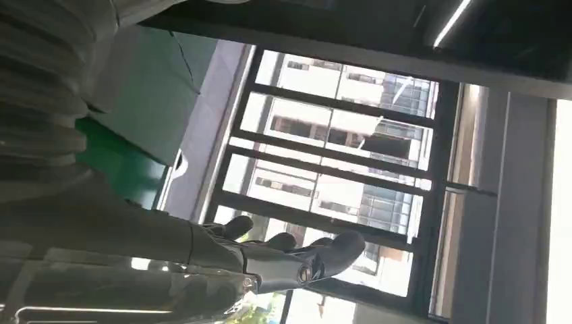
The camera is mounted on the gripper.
Give me the range from the camera to the spot at pixel (291, 28). Give it in millimetres. Tell me briefly.
Looking through the camera, the spot at pixel (291, 28) is about 389 mm away.

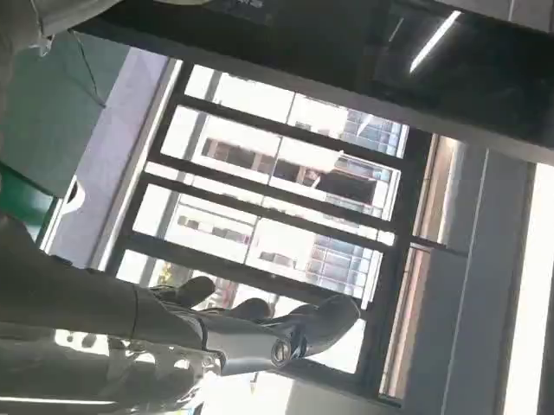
Give me the range from the camera to the spot at pixel (163, 279). Give it in millimetres. Tell me briefly.
Looking through the camera, the spot at pixel (163, 279) is about 3137 mm away.

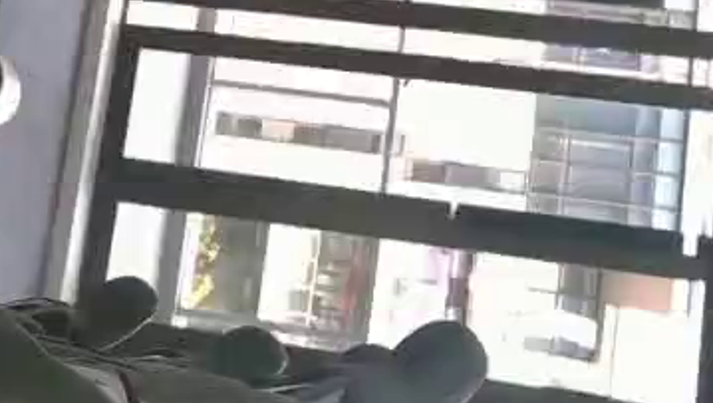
Give me the range from the camera to the spot at pixel (277, 2). Give it in millimetres. Tell me briefly.
Looking through the camera, the spot at pixel (277, 2) is about 3281 mm away.

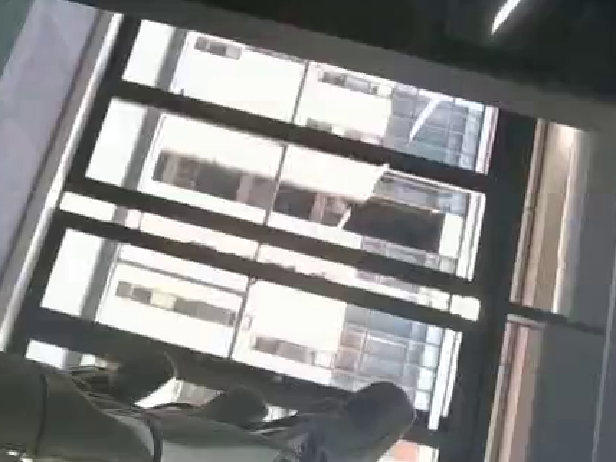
Give me the range from the camera to the spot at pixel (125, 104). Give it in millimetres. Tell me briefly.
Looking through the camera, the spot at pixel (125, 104) is about 3432 mm away.

